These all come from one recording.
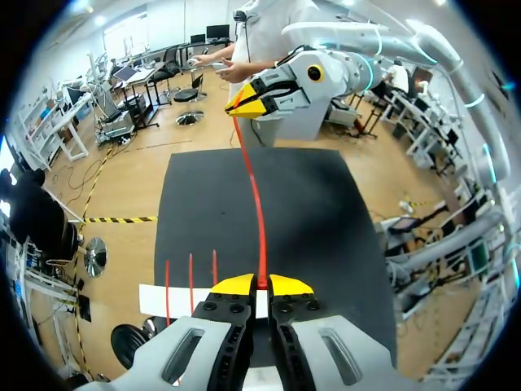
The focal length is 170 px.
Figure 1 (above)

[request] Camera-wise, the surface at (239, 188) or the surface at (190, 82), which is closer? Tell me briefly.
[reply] It's the surface at (239, 188).
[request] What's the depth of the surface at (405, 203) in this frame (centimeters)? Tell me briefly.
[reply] About 159 cm.
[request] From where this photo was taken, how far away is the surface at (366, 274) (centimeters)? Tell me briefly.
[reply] Roughly 42 cm from the viewpoint.
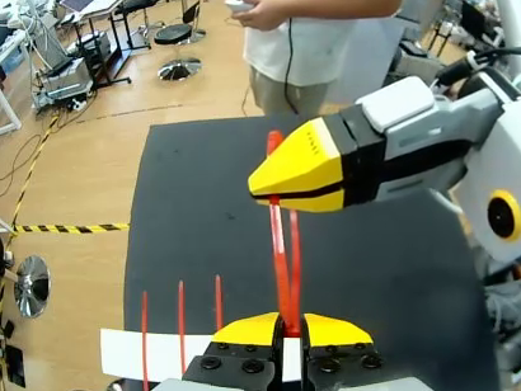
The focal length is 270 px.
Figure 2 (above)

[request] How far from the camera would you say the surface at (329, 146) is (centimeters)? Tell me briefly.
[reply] Depth: 11 cm.
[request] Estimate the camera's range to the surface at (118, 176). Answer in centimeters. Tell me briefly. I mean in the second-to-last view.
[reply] I'd estimate 136 cm.
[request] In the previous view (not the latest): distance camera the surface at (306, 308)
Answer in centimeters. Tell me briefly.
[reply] The depth is 6 cm.
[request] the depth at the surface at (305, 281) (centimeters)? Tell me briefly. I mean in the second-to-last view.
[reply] It's roughly 40 cm from the lens.
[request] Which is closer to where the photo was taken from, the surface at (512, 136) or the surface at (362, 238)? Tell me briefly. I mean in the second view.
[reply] Looks like the surface at (512, 136).
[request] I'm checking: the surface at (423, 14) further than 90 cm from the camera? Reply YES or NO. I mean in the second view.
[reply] YES.
